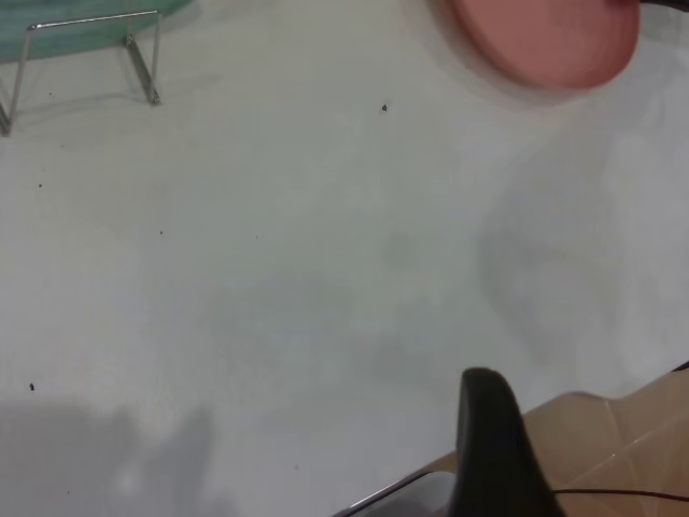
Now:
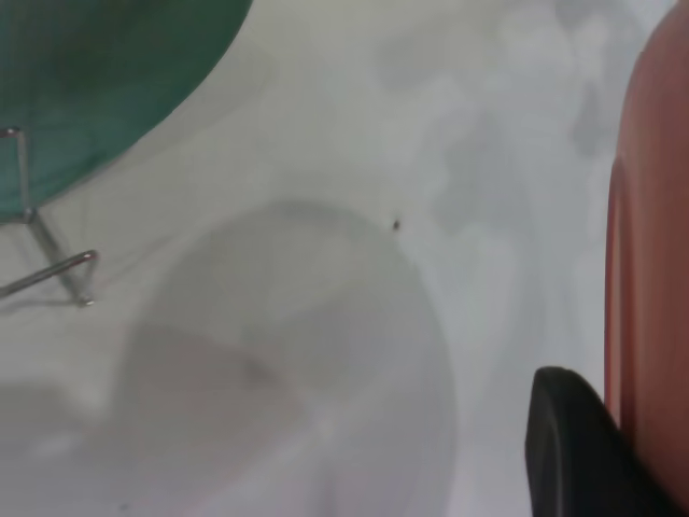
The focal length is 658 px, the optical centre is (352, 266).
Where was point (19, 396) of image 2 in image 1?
[107, 149]
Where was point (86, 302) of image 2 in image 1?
[156, 102]
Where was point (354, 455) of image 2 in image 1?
[323, 250]
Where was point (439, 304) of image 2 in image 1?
[407, 169]
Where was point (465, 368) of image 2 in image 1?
[420, 218]
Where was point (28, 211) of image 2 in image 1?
[130, 38]
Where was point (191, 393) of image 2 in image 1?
[215, 178]
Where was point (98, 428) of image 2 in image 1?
[152, 181]
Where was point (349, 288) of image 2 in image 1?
[338, 140]
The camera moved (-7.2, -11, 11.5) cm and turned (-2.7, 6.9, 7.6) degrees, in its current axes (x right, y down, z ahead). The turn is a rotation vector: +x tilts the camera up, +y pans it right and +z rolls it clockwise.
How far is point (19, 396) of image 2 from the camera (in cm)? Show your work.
In image 1: (107, 149)
Lens distortion: small
Without the rotation = (107, 149) rotated by (2.7, -6.9, -7.6) degrees = (-7, 150)
Shift in y = 150 - 396 = -246 px
Pixels from centre = 150 - 266 = -116 px
Depth = (focal length * move down - pixels from centre * move ahead) / shift = (658 * (-11) - (-116) * 11.5) / (-246) = (-7238 - (-1334)) / (-246) = -5904 / (-246) = 24.0 cm
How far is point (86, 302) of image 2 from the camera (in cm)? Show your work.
In image 1: (156, 102)
Lens distortion: small
Without the rotation = (156, 102) rotated by (2.7, -6.9, -7.6) degrees = (39, 95)
Shift in y = 95 - 302 = -207 px
Pixels from centre = 95 - 266 = -171 px
Depth = (focal length * move down - pixels from centre * move ahead) / shift = (658 * (-11) - (-171) * 11.5) / (-207) = (-7238 - (-1966.5)) / (-207) = -5271.5 / (-207) = 25.5 cm
